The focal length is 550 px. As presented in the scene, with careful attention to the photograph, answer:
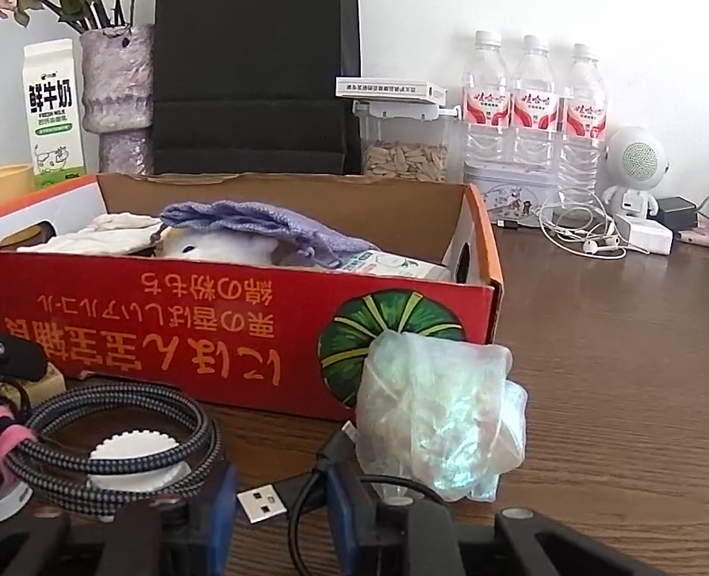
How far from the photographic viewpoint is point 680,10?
1.877ft

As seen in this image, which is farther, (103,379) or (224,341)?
(103,379)

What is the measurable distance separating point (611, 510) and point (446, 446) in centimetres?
9.4

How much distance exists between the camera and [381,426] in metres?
0.154

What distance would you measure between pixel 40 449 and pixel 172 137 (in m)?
0.574

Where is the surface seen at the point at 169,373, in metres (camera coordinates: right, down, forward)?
(-0.083, 0.038, 0.238)

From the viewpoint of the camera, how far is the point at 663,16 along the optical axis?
1.910ft

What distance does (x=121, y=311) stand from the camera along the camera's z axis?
0.229 metres

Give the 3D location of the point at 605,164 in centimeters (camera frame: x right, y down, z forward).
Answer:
(31.8, -16.0, 63.5)

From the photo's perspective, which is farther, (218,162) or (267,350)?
(218,162)

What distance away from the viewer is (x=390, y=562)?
0.283 feet

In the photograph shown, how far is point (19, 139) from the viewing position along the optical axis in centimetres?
82.1

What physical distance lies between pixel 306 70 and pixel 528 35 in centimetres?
28.1

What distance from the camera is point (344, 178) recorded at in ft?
1.363

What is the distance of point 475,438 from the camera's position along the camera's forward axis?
5.88 inches

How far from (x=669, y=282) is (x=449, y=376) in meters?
0.399

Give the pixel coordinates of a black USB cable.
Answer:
(274, 504)

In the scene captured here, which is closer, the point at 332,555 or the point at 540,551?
the point at 540,551
